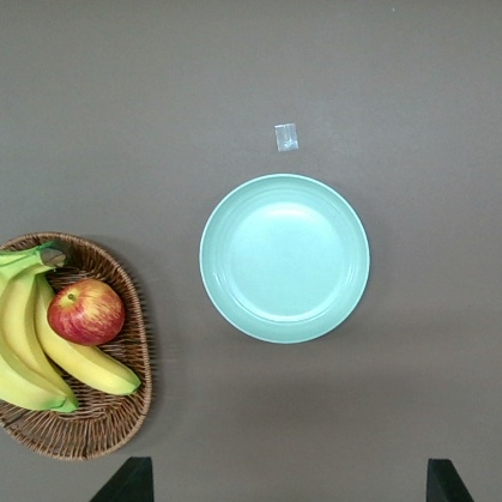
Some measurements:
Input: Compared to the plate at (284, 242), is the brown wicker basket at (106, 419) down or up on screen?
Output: down
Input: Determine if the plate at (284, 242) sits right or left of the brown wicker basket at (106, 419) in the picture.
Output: right
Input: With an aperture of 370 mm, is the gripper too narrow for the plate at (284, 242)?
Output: no
